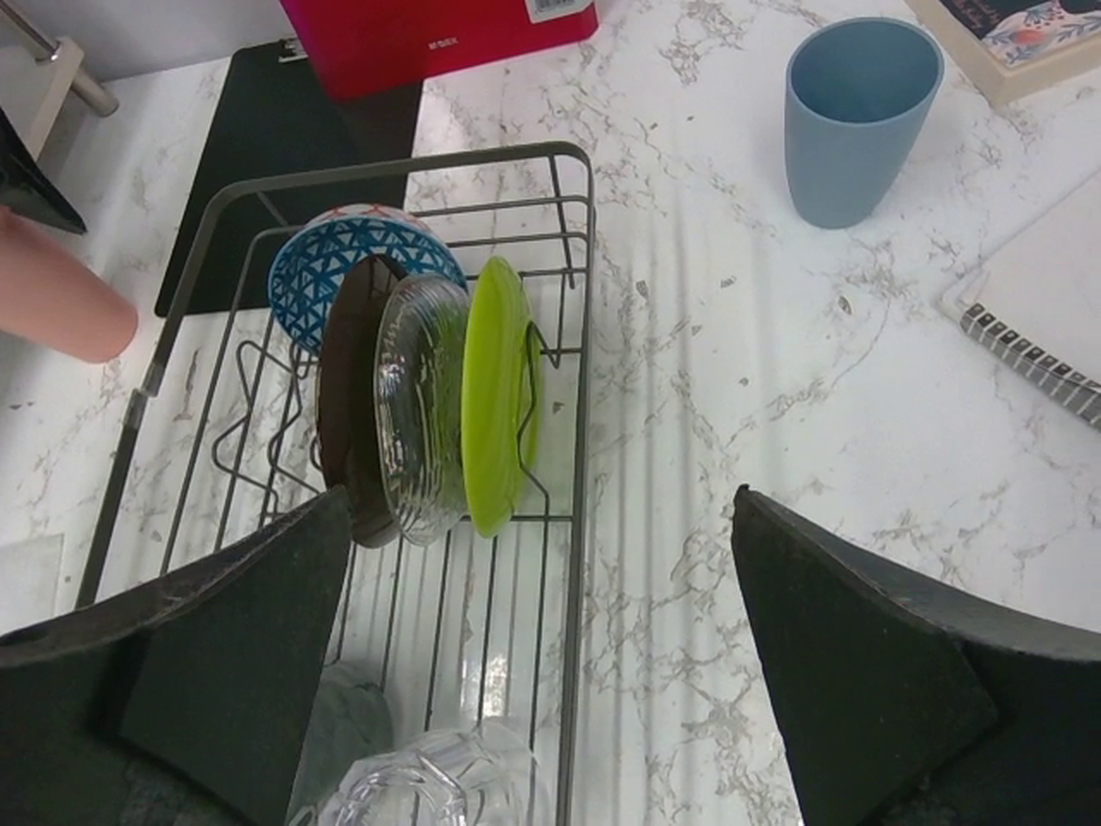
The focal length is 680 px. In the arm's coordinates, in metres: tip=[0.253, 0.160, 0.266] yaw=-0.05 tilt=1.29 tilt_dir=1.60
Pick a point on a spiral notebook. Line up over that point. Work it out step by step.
Spiral notebook: at (1029, 302)
Where the gripper would land: (655, 629)
Error right in the picture ≈ 0.228 m
Error up in the picture ≈ 0.171 m
Picture right, in the arm's axes = (cos(yaw), sin(yaw)) = (cos(-0.05), sin(-0.05)) = (0.999, -0.050)
Picture up, in the arm's axes = (-sin(yaw), cos(yaw)) = (0.050, 0.999)
Move = error right × picture right + error up × picture up = 0.228 × (0.999, -0.050) + 0.171 × (0.050, 0.999) = (0.236, 0.159) m
Goal = tip + move = (0.253, 0.160) + (0.236, 0.159) = (0.489, 0.319) m
Distance to move = √(0.236² + 0.159²) = 0.285 m
Lined up to begin with (within 0.02 m)? 0.285 ≥ 0.02, so no
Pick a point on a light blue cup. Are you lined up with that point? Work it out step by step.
Light blue cup: at (866, 76)
Where the gripper would land: (655, 629)
Error right in the picture ≈ 0.151 m
Error up in the picture ≈ 0.294 m
Picture right, in the arm's axes = (cos(yaw), sin(yaw)) = (cos(-0.05), sin(-0.05)) = (0.999, -0.050)
Picture up, in the arm's axes = (-sin(yaw), cos(yaw)) = (0.050, 0.999)
Move = error right × picture right + error up × picture up = 0.151 × (0.999, -0.050) + 0.294 × (0.050, 0.999) = (0.166, 0.286) m
Goal = tip + move = (0.253, 0.160) + (0.166, 0.286) = (0.419, 0.446) m
Distance to move = √(0.166² + 0.286²) = 0.331 m
Lined up (within 0.02 m)? 0.331 ≥ 0.02, so no
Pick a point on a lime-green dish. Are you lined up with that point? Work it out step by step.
Lime-green dish: at (499, 353)
Where the gripper would land: (655, 629)
Error right in the picture ≈ -0.051 m
Error up in the picture ≈ 0.111 m
Picture right, in the arm's axes = (cos(yaw), sin(yaw)) = (cos(-0.05), sin(-0.05)) = (0.999, -0.050)
Picture up, in the arm's axes = (-sin(yaw), cos(yaw)) = (0.050, 0.999)
Move = error right × picture right + error up × picture up = -0.051 × (0.999, -0.050) + 0.111 × (0.050, 0.999) = (-0.045, 0.113) m
Goal = tip + move = (0.253, 0.160) + (-0.045, 0.113) = (0.208, 0.273) m
Distance to move = √((-0.045)² + 0.113²) = 0.122 m
Lined up (within 0.02 m)? 0.122 ≥ 0.02, so no
